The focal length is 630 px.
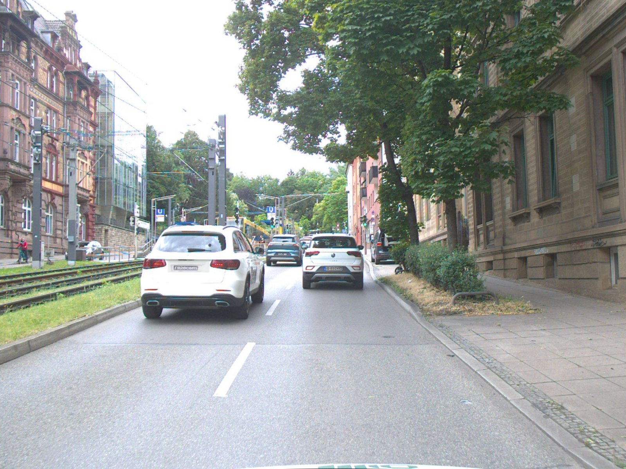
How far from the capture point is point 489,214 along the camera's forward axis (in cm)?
2119

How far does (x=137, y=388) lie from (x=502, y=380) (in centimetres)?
379

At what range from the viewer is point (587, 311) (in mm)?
11145

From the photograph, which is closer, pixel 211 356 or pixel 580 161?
pixel 211 356

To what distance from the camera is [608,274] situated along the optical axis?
1244 cm

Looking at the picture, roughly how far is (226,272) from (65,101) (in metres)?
53.6

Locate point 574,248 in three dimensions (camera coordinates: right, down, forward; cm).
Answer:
(581, 30, 1386)

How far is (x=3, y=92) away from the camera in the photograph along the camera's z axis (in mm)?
45200

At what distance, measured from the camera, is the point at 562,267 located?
1462cm

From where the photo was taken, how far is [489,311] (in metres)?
11.4

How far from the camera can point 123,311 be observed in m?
12.1

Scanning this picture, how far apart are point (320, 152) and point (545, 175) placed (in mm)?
7785

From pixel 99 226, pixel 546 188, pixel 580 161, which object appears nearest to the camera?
pixel 580 161

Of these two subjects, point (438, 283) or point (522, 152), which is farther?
point (522, 152)

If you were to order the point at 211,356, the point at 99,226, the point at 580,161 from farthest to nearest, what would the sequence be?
the point at 99,226 → the point at 580,161 → the point at 211,356

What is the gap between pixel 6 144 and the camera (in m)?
45.5

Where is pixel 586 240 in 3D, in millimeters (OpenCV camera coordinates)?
(5743, 130, 13072)

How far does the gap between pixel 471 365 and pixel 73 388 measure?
4.44 m

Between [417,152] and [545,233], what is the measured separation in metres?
5.13

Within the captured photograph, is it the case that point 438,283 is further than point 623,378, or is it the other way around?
point 438,283

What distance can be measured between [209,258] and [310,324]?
209 cm

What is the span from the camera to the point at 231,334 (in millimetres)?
9720

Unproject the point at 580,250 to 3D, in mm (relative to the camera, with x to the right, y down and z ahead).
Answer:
(5770, 333, 13446)
